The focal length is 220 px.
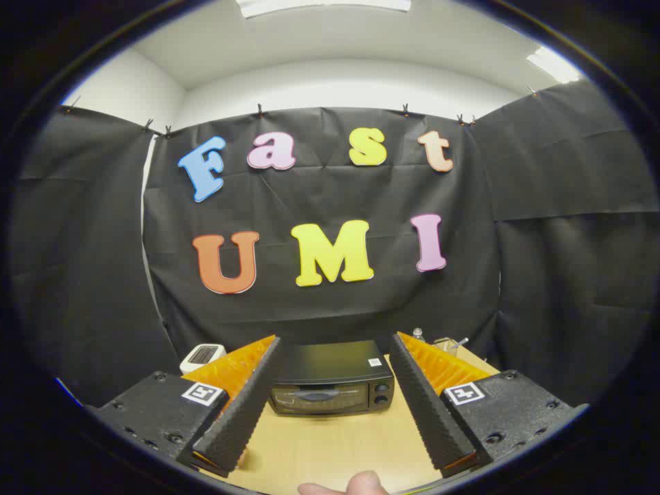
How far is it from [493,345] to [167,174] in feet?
6.769

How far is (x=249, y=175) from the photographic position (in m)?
0.850

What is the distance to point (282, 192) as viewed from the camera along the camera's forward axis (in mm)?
857

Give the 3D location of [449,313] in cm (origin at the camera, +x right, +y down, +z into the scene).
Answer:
(56.6, 35.7, 89.5)

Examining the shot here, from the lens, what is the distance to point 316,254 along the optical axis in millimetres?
860

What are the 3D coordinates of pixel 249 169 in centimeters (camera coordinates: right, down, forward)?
(-34.9, -38.3, 85.1)

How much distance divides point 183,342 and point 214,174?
0.914 meters

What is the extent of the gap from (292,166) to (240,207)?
0.951ft

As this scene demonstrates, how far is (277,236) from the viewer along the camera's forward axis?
851 millimetres

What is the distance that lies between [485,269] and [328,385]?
0.966 meters

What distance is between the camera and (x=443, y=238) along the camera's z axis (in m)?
0.896

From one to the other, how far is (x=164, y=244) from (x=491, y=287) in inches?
63.89

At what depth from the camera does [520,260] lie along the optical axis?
79.5cm

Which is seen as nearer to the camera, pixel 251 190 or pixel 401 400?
pixel 401 400

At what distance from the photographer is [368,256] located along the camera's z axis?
0.876 meters

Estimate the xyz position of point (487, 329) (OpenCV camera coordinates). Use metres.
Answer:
(0.865, 0.521, 0.910)

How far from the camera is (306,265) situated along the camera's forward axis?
33.64 inches

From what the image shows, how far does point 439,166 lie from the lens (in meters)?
0.920

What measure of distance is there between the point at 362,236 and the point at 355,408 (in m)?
0.696

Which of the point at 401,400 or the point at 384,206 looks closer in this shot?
the point at 401,400
